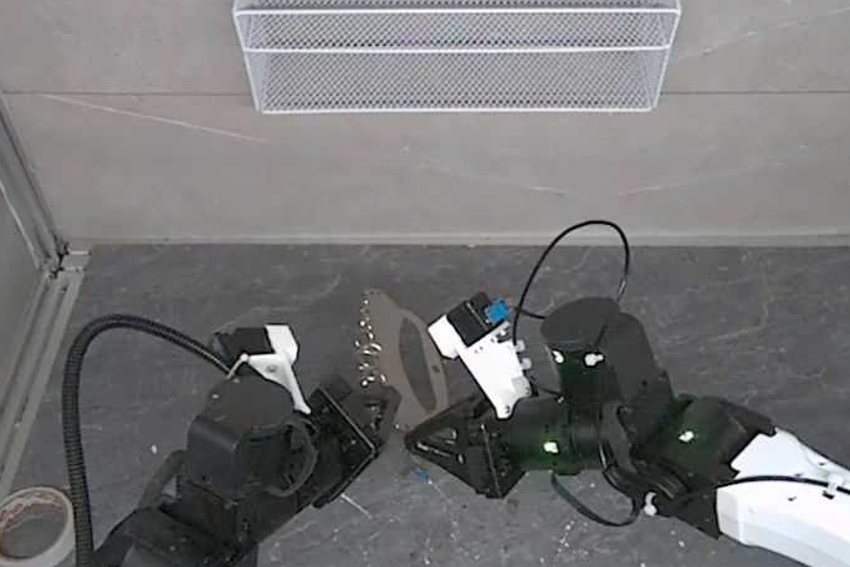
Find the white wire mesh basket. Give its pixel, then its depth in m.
(548, 39), 0.897 m
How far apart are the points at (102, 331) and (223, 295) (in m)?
0.557
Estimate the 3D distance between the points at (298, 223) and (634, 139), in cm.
46.1
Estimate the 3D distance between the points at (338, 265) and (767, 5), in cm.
60.3
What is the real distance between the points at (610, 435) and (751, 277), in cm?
66.8
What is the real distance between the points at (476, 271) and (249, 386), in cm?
63.5
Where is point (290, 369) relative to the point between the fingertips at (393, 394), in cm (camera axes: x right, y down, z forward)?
-7.8, -2.4, -6.2
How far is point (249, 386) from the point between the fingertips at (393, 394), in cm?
19.6
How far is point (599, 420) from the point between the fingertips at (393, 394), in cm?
21.8
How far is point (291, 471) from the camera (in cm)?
61.2
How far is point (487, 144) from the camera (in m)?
1.146
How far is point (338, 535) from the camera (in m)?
0.961
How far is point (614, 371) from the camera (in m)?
0.598
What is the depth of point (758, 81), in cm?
106.8
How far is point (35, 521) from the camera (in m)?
0.972
